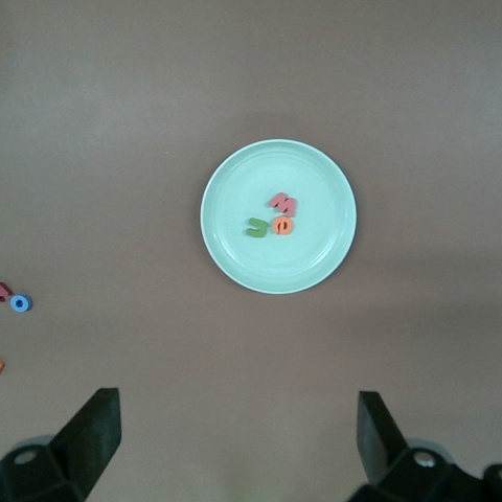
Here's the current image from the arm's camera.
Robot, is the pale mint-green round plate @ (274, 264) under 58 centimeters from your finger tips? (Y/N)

Y

